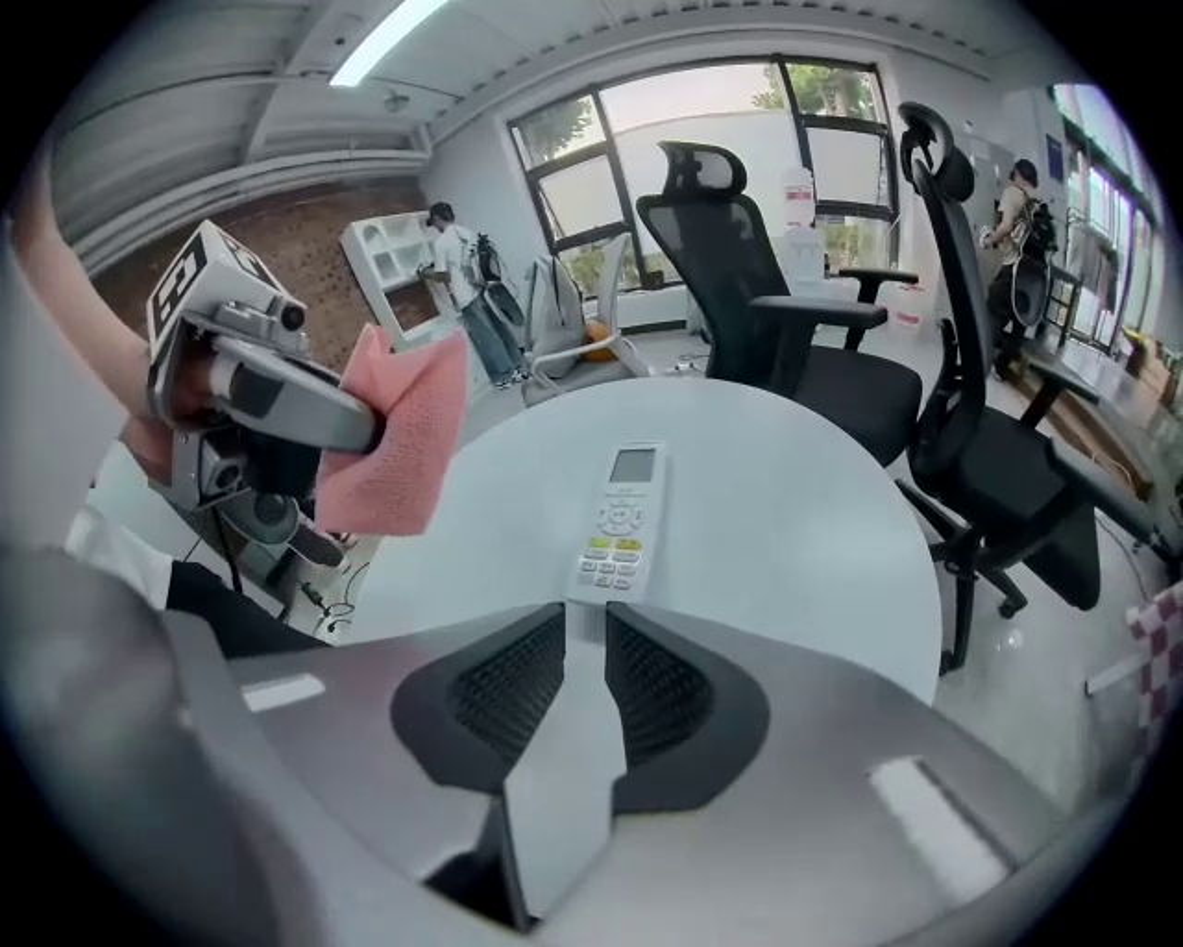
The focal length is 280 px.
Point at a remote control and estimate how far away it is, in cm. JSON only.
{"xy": [610, 570], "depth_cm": 16.6}
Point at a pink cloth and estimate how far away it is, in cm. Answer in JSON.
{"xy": [383, 491], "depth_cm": 11.5}
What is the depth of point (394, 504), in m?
0.119
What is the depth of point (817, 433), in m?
0.217
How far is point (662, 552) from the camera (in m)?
0.186
